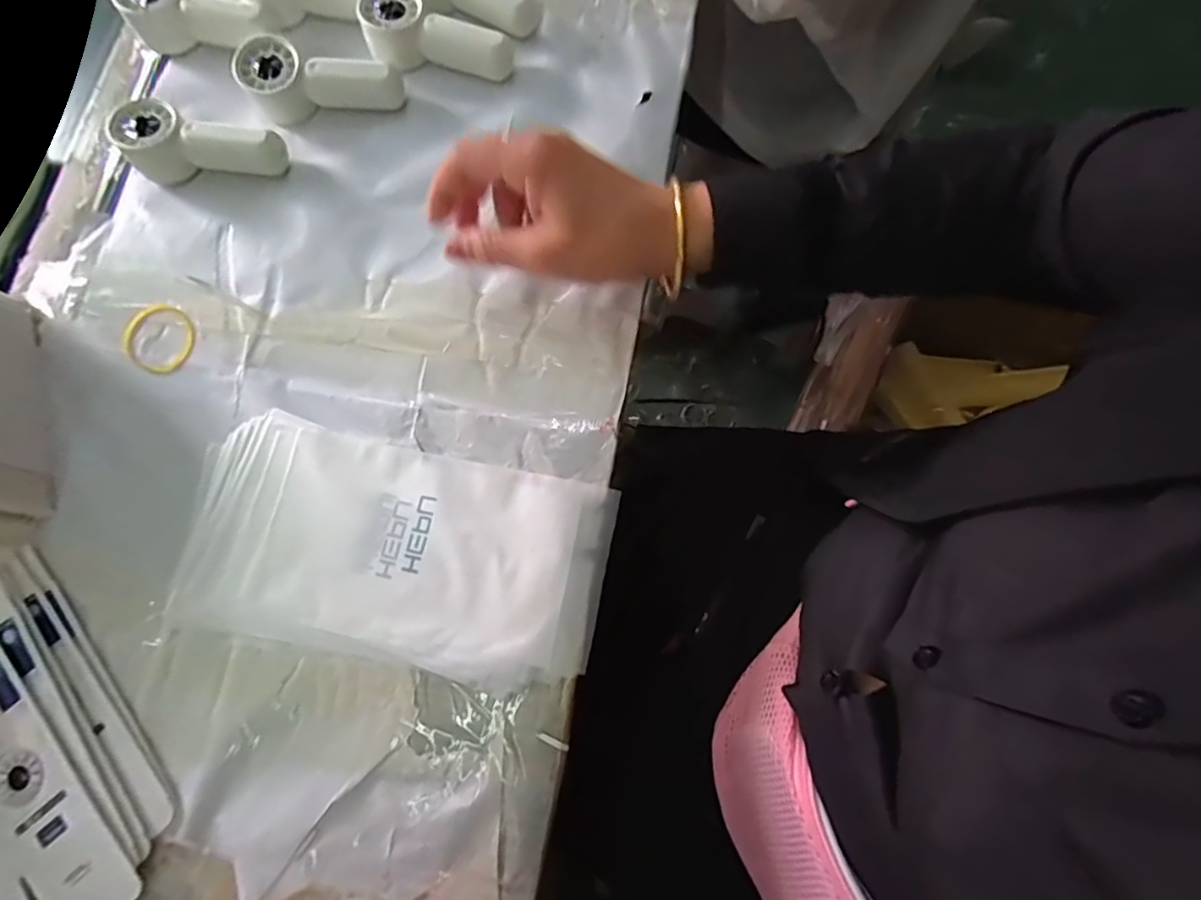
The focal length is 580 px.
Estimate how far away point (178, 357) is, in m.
0.40
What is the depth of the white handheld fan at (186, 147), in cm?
41.2
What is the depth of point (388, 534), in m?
0.35
